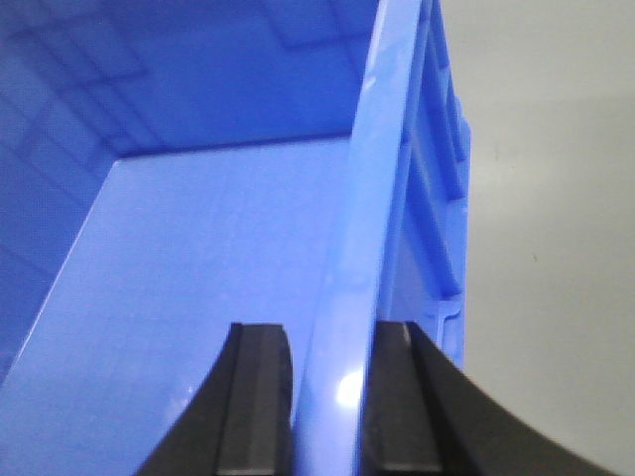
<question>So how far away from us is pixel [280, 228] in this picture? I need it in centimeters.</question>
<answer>Approximately 35 cm.</answer>
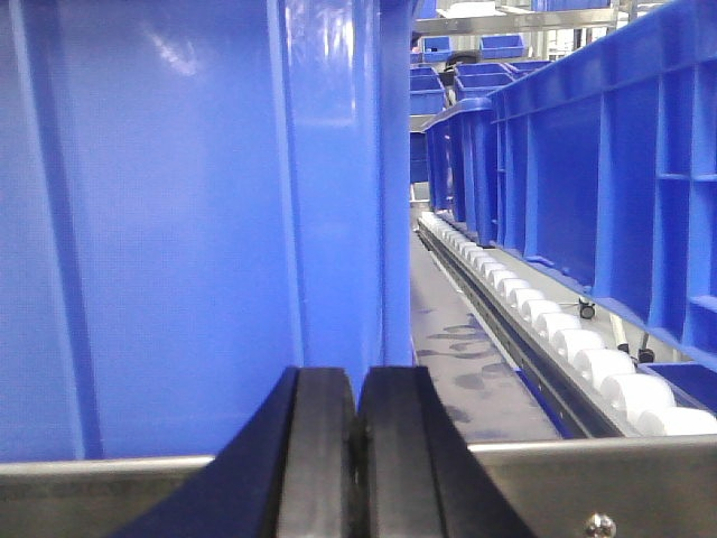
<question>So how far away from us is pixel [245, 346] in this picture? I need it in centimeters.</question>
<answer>Approximately 20 cm.</answer>
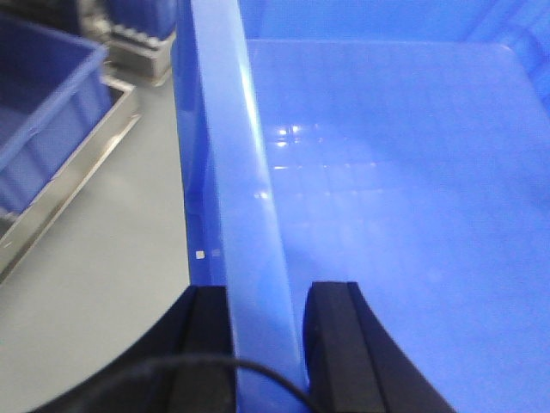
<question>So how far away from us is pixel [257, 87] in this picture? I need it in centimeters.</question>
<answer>Approximately 33 cm.</answer>
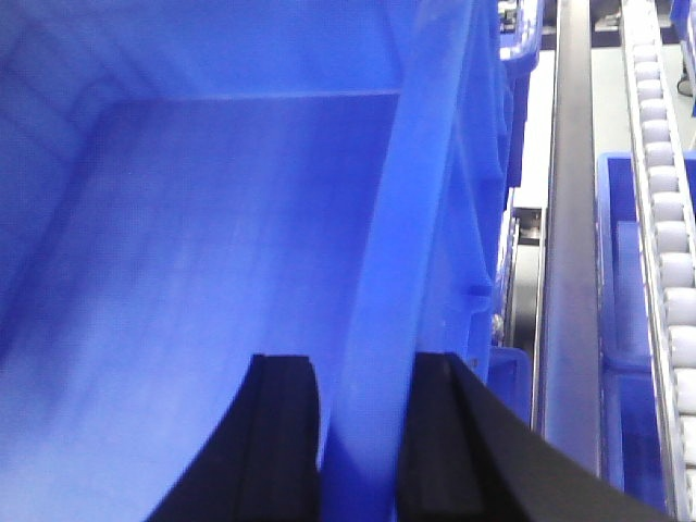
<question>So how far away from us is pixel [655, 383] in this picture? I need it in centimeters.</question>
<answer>Approximately 38 cm.</answer>
